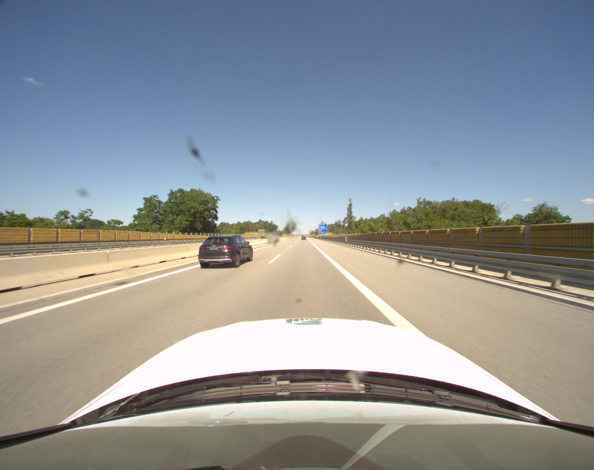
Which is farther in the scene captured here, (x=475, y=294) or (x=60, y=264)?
(x=60, y=264)

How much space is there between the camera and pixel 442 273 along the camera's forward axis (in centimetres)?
845

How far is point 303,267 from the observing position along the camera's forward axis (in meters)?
10.4

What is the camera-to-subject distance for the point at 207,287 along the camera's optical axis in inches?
256

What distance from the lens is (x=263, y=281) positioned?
731 centimetres

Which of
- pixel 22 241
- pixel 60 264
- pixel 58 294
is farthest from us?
pixel 22 241

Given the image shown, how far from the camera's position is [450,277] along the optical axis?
7.69 meters

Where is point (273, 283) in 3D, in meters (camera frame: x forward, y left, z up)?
(7.08, 0.88, -1.56)

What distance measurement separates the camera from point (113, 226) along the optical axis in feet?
130

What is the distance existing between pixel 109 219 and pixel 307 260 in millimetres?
44451

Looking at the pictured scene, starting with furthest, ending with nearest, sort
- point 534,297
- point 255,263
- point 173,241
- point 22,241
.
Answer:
point 173,241 → point 22,241 → point 255,263 → point 534,297

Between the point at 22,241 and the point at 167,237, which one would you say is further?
the point at 167,237

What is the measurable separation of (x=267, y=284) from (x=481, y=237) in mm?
9544

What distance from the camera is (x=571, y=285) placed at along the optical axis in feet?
19.7

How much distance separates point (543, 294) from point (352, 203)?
6194 centimetres

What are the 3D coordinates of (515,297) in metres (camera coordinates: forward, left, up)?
(5.24, -5.04, -1.47)

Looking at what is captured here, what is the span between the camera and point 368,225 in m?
53.0

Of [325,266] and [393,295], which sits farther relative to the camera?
[325,266]

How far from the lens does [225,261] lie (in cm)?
938

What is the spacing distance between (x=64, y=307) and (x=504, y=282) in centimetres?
1118

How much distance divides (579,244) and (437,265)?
4.37 meters

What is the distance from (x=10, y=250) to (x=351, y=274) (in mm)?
23662

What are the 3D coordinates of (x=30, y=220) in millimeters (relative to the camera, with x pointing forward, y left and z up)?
(34965, 42610, 2097)
